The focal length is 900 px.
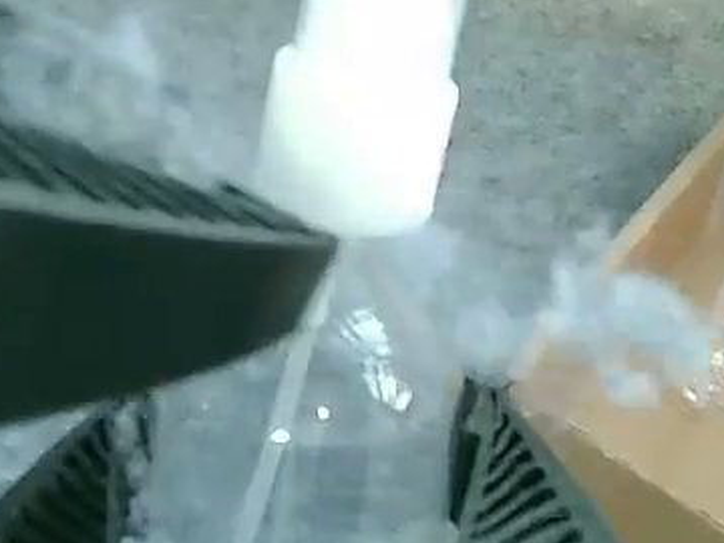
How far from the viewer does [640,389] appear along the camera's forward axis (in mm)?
259

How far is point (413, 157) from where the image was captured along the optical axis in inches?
3.93

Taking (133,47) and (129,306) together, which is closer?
(129,306)

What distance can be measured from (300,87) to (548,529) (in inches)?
2.11

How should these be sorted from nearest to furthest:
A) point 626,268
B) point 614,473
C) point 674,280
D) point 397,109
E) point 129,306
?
point 129,306
point 397,109
point 614,473
point 626,268
point 674,280

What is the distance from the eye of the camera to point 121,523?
0.103 meters

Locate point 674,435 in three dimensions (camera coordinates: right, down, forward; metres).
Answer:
(0.084, 0.044, 0.249)

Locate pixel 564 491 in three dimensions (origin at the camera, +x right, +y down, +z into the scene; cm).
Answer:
(2.2, 2.4, 10.0)

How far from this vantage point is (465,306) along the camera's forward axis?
0.280 metres

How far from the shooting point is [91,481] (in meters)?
0.103

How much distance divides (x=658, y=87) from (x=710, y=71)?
25mm

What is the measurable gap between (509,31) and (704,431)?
20.4 cm

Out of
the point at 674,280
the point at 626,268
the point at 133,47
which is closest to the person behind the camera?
the point at 626,268

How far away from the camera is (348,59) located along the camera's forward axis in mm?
96

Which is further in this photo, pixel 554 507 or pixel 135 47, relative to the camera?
pixel 135 47

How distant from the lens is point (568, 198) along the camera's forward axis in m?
0.316

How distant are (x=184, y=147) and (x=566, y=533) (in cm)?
26.8

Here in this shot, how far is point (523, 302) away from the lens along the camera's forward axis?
283 mm

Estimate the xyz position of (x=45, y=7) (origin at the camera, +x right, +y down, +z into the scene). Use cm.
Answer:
(-14.4, -12.1, 40.6)

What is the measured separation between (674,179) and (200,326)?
0.724 ft

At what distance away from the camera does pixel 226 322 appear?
0.072 m

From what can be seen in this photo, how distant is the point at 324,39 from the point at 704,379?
20.0 cm

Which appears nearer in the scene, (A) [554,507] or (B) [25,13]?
(A) [554,507]
